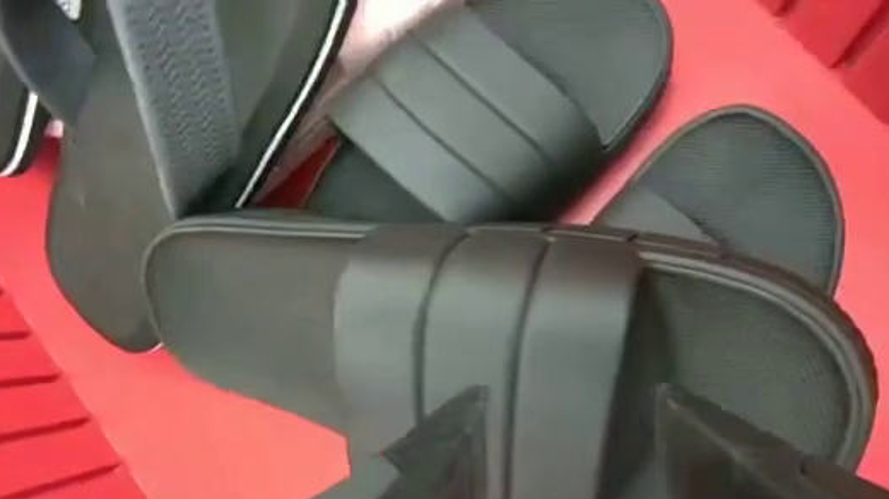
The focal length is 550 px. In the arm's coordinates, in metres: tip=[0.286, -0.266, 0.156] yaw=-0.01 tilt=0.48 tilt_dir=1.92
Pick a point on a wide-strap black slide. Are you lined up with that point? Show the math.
Wide-strap black slide: pixel (501, 325)
Going straight down, the gripper lands at: (579, 398)
Offset right in the image ≈ -0.019 m
Offset up in the image ≈ 0.018 m
Image right, in the arm's axes = (cos(yaw), sin(yaw)) = (cos(-0.01), sin(-0.01)) = (1.000, -0.010)
Image up, in the arm's axes = (-sin(yaw), cos(yaw)) = (0.010, 1.000)
Move = offset right × image right + offset up × image up = -0.019 × (1.000, -0.010) + 0.018 × (0.010, 1.000) = (-0.019, 0.018) m
Target = tip + move = (0.286, -0.266) + (-0.019, 0.018) = (0.267, -0.248) m
Distance to move = √((-0.019)² + 0.018²) = 0.026 m
Lined up (within 0.02 m)? 0.026 ≥ 0.02, so no
